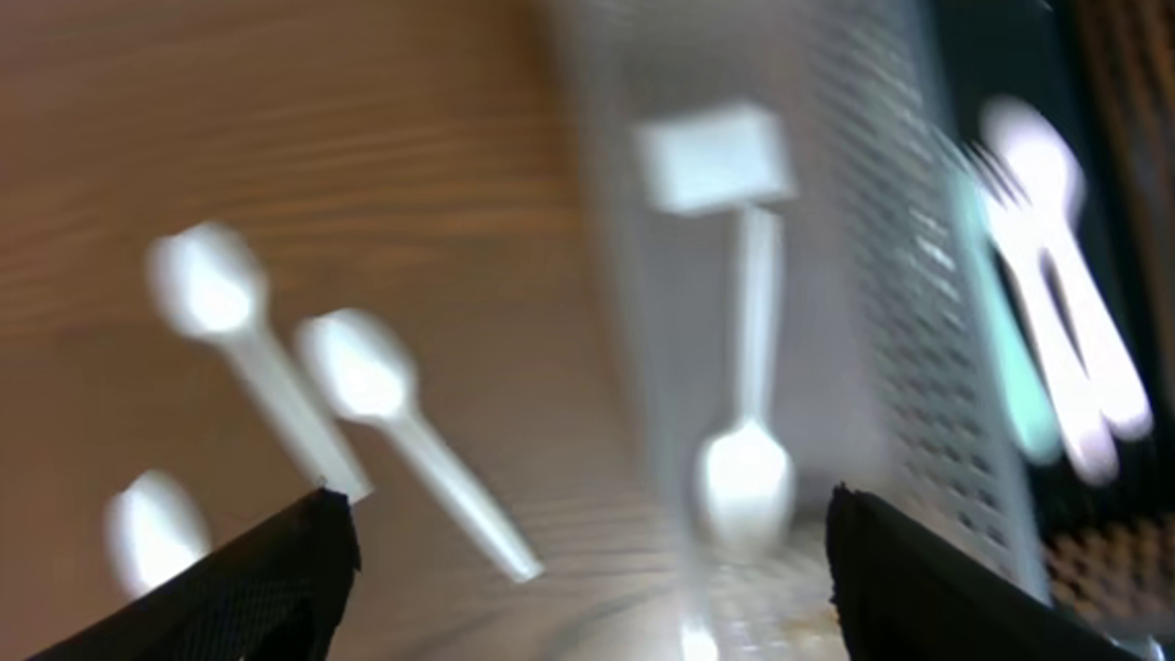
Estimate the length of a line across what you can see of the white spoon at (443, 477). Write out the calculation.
Physical span: about 16.7 cm
Opposite edges: (323, 317), (521, 581)
Apparent span = sqrt((521 - 323)^2 + (581 - 317)^2) = 330 px
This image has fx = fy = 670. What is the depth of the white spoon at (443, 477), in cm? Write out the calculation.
Depth = focal length * physical span / apparent span = 670 * 16.7 / 330 = 33.9 cm
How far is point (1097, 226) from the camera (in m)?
0.32
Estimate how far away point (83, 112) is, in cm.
35.6
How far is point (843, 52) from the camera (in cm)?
33.7
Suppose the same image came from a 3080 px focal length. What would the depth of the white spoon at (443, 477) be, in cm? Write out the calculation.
Depth = focal length * physical span / apparent span = 3080 * 16.7 / 330 = 155.9 cm
